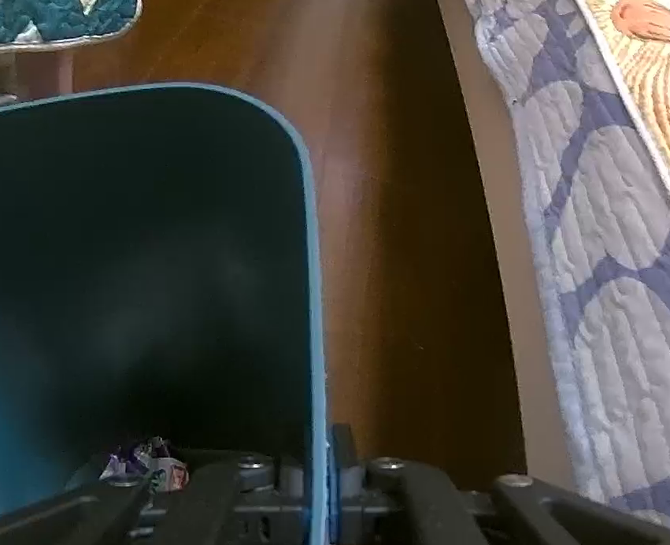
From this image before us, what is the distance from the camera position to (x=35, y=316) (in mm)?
231

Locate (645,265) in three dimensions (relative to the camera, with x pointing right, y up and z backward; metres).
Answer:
(0.137, 0.005, -0.232)

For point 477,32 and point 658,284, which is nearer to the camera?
point 658,284

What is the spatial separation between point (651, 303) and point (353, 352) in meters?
0.372

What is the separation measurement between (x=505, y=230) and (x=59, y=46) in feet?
1.518

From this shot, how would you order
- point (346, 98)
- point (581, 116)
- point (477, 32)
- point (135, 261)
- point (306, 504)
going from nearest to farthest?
point (306, 504)
point (135, 261)
point (581, 116)
point (477, 32)
point (346, 98)

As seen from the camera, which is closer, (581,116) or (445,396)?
(581,116)

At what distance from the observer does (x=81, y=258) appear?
21.2 cm

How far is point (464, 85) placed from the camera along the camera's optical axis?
0.641 m

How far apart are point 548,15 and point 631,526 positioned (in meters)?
0.445

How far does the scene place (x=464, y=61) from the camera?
25.52 inches

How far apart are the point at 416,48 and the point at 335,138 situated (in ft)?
1.431

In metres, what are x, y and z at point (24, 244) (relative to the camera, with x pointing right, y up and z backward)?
(-0.123, 0.012, -0.209)

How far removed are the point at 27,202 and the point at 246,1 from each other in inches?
40.73

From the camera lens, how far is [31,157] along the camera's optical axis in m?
0.186

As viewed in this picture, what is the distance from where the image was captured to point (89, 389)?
0.835ft

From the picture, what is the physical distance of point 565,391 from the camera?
0.257 meters

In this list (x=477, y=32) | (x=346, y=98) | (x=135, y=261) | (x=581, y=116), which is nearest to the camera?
(x=135, y=261)

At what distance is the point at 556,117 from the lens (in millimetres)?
364

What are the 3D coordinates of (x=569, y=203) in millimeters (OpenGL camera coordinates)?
(134, 40, -316)

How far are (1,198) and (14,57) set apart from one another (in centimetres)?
44.7

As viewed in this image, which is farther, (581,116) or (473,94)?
(473,94)

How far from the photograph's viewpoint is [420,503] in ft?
0.273
